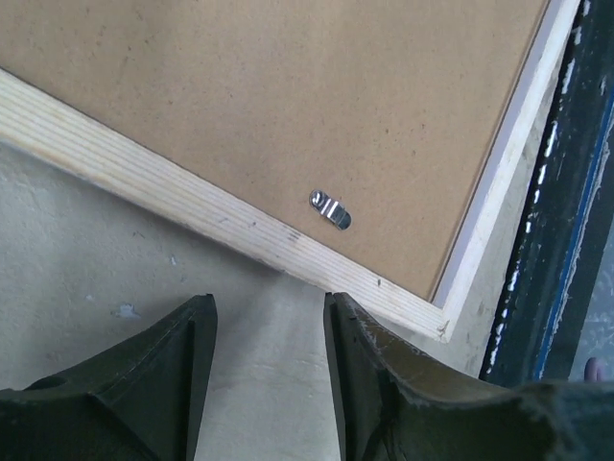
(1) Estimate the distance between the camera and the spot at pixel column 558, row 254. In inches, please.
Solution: The spot at pixel column 558, row 254 lies at roughly 11.6 inches from the camera.
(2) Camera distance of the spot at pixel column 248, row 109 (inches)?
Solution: The camera sees the spot at pixel column 248, row 109 at a depth of 5.6 inches.
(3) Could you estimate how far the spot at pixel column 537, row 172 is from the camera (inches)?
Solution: The distance from the camera to the spot at pixel column 537, row 172 is 10.7 inches.
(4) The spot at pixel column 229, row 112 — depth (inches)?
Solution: The photo places the spot at pixel column 229, row 112 at a depth of 5.4 inches.
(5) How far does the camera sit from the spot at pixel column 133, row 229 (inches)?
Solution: The distance between the lens and the spot at pixel column 133, row 229 is 5.2 inches.
